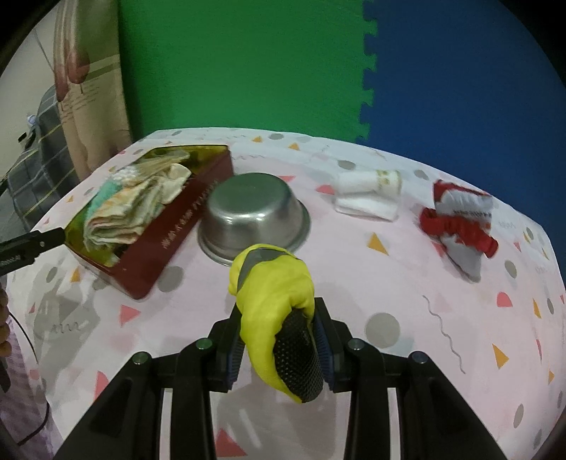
* **Euclidean the desk @ (407, 283)–the red tin @ (151, 229) (cm):** 25.1
* **Euclidean the steel bowl @ (253, 216)–the yellow glove @ (272, 294) (cm):** 11.6
* **Euclidean the surface at (412, 271)–the surface at (298, 225) (cm):** 12.9
* **Euclidean the surface at (140, 374)–the surface at (249, 102) (cm):** 52.4
* **Euclidean the surface at (349, 128)–the surface at (273, 218) (cm):** 31.6
* **the surface at (412, 271) depth beyond the yellow glove @ (272, 294) (cm):** 10.0
* **the desk @ (407, 283) camera range (cm):** 18.4
